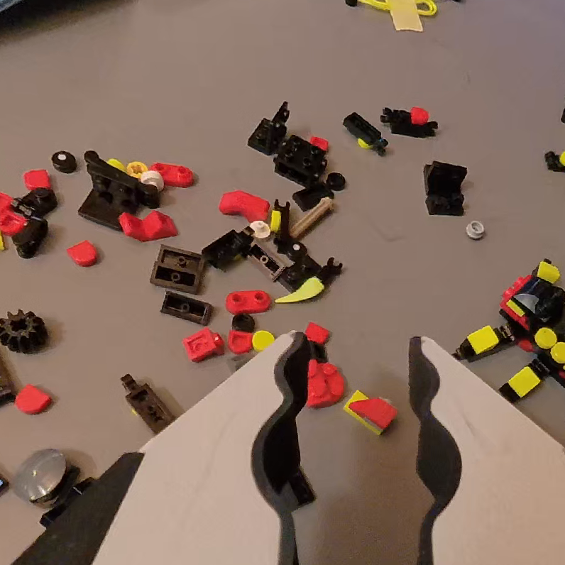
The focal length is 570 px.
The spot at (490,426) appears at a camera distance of 9 centimetres.
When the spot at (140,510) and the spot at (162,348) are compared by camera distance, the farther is the spot at (162,348).
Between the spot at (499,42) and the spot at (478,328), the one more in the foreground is the spot at (478,328).
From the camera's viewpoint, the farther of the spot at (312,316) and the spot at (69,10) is the spot at (69,10).
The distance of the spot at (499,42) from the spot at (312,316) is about 22 centimetres.
